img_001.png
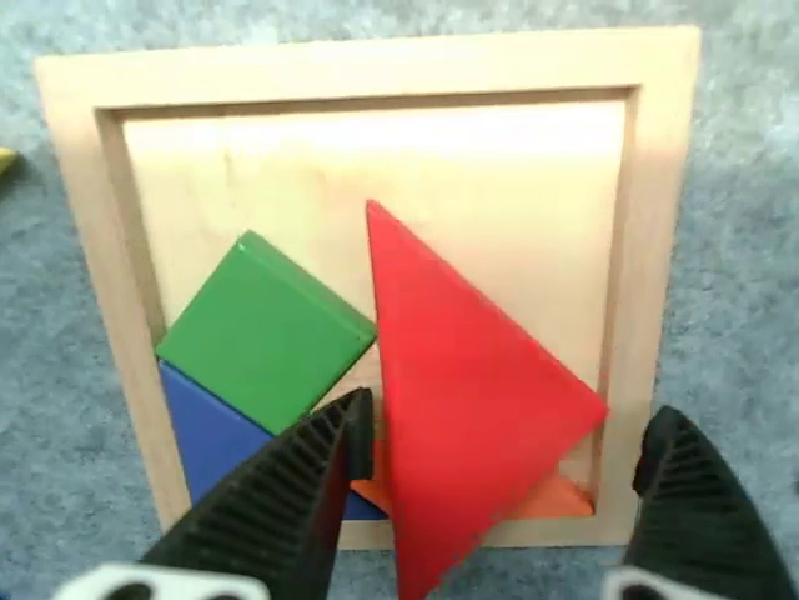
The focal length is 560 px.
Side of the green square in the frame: left.
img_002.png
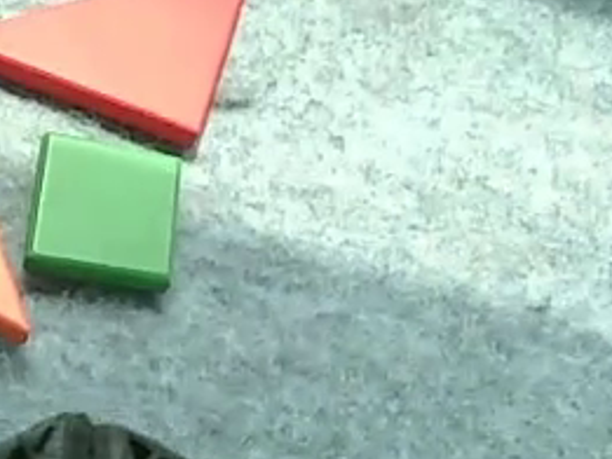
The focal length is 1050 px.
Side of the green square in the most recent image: left.
